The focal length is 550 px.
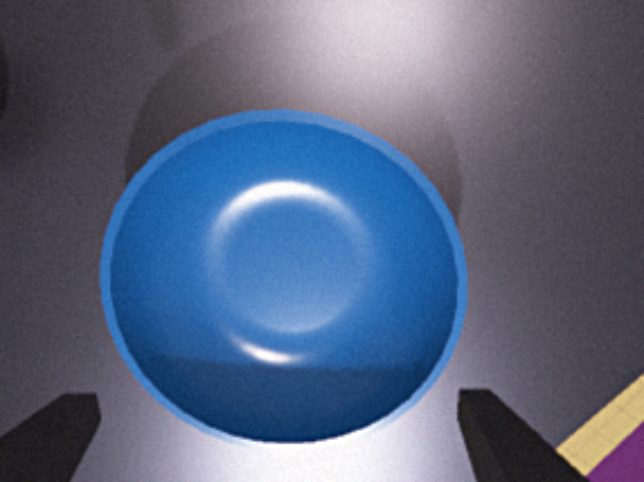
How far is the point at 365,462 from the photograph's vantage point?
21.9cm

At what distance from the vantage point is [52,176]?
0.191 m

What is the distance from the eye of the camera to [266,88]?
18.2 cm

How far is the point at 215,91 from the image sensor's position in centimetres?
18.2

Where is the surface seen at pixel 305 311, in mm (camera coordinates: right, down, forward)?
(-6, 26, 198)

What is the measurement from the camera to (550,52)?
17.7 cm

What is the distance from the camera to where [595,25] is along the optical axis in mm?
174

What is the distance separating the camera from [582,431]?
0.214 metres

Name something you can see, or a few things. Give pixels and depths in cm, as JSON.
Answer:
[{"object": "bowl", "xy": [284, 280], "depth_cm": 19.4}]

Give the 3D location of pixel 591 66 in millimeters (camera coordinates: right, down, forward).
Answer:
(85, -55, 177)

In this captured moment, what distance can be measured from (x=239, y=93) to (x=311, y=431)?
11.5cm

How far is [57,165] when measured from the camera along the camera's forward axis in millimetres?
190

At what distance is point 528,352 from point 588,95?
0.093m
